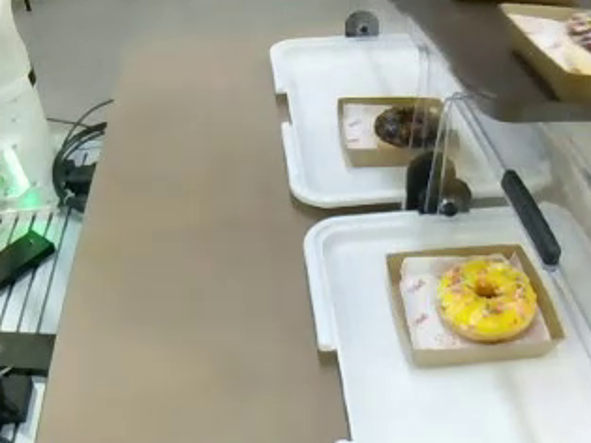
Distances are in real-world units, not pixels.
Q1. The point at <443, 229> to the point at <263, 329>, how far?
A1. 22 cm.

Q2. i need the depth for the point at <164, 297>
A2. 68 cm.

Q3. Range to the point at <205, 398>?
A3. 57 cm.

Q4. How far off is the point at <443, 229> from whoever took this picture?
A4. 71 cm.

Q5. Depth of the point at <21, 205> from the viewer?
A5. 105 cm.

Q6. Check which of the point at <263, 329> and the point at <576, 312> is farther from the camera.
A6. The point at <263, 329>.

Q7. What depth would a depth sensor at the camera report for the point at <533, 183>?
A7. 48 cm.

